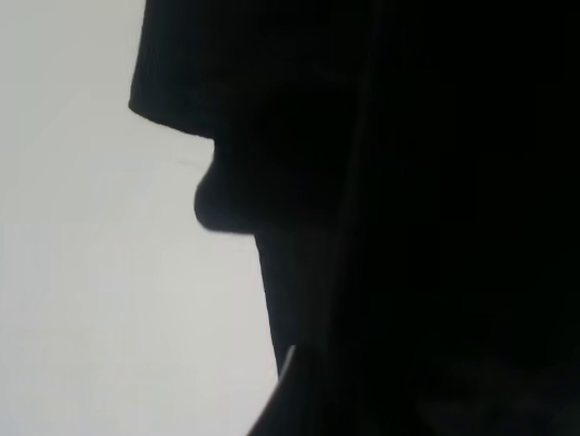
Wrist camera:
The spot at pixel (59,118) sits 20.0 cm from the camera.
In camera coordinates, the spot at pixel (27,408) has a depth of 29.7 cm.
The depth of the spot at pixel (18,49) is 19.2 cm.
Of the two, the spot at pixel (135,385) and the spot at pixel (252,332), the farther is the spot at pixel (135,385).
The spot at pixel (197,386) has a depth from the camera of 25.4 cm.
